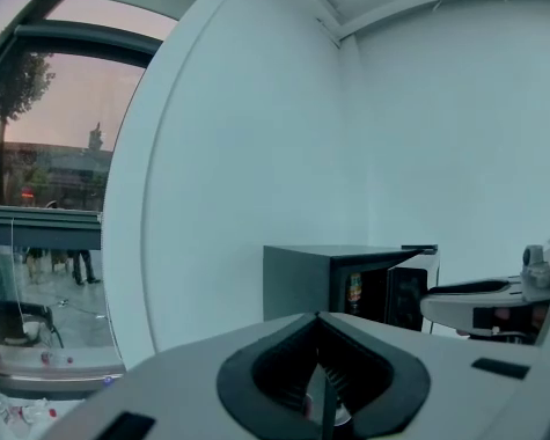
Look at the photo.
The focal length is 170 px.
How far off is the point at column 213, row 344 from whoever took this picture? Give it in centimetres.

Roughly 7 cm.

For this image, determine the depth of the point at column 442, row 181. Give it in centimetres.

58 cm from the camera.

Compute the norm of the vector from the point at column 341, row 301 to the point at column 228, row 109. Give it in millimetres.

Straight line: 661 mm.

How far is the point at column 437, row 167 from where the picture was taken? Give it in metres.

The camera is 0.60 m from the point at column 437, row 167.

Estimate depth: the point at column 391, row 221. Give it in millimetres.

The point at column 391, row 221 sits about 763 mm away.

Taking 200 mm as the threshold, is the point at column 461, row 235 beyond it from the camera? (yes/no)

Yes.

